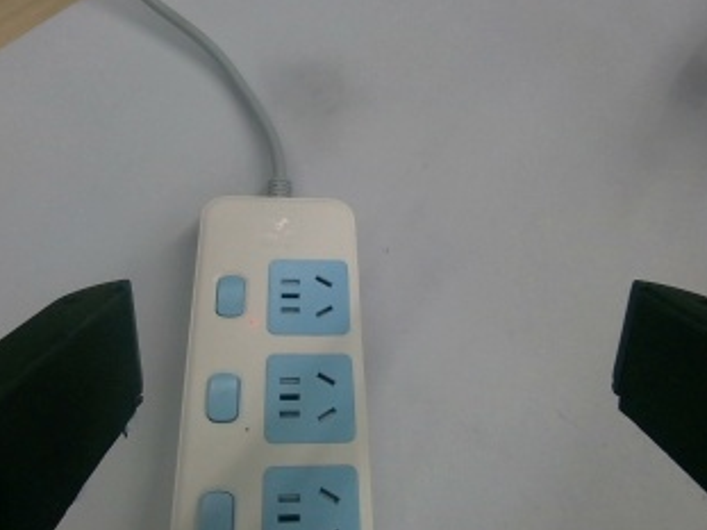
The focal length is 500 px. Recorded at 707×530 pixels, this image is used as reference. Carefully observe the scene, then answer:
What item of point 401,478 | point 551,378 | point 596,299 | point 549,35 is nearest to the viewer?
point 401,478

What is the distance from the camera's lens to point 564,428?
23.0 cm

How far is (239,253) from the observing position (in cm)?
21.4

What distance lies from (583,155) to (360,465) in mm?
228

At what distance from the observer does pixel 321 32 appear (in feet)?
1.044

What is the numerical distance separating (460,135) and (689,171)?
0.143 meters

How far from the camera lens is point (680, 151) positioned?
0.313 metres

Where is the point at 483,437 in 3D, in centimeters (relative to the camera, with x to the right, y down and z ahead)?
(5.8, 7.7, 22.3)

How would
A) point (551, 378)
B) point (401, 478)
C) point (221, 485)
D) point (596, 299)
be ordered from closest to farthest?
point (221, 485)
point (401, 478)
point (551, 378)
point (596, 299)

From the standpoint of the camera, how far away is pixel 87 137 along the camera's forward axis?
262mm

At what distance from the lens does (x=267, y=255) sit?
21.5cm

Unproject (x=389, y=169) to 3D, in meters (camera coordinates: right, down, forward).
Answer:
(0.020, -0.054, 0.279)

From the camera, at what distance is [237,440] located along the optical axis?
0.181m

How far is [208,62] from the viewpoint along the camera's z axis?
0.968 ft

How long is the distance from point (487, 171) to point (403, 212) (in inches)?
2.33

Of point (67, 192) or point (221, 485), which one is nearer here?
point (221, 485)

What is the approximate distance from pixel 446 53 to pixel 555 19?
0.093 metres

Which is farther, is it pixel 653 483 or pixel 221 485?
pixel 653 483

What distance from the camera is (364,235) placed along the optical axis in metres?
0.259

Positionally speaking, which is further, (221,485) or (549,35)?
(549,35)

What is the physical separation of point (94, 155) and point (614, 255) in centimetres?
28.7

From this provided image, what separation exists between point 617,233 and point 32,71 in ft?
1.137

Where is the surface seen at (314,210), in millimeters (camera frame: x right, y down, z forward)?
(-18, -25, 228)
